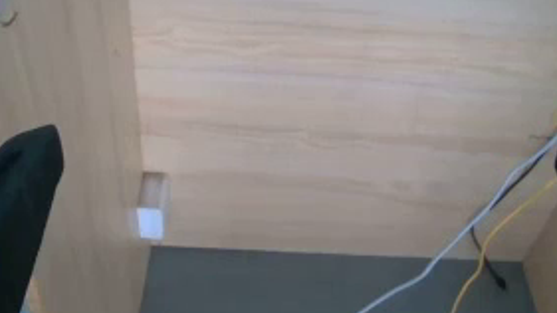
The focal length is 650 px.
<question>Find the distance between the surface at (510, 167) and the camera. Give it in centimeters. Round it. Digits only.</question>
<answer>113</answer>
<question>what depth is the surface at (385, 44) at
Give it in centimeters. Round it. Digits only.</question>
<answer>95</answer>
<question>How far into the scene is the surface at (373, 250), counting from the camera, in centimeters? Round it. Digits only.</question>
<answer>127</answer>
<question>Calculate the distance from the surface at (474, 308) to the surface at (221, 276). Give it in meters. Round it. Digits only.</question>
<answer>0.46</answer>
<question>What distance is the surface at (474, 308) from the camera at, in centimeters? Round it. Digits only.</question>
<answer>122</answer>
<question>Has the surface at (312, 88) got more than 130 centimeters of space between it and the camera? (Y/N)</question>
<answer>N</answer>
